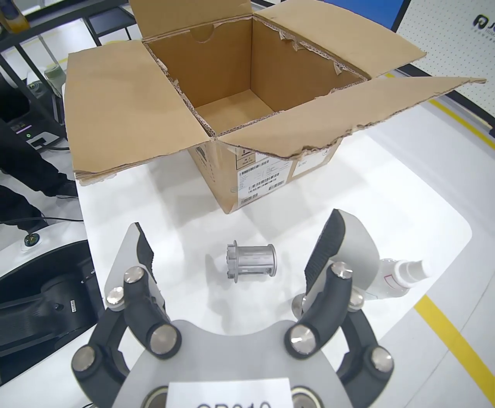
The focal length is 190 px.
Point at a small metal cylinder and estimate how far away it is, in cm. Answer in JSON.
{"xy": [243, 259], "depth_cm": 23.3}
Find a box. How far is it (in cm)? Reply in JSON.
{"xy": [262, 95], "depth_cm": 45.4}
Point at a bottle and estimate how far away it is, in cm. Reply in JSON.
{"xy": [396, 276], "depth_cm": 16.8}
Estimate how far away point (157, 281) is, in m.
0.273
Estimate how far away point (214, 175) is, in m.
0.262
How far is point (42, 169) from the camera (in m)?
0.838
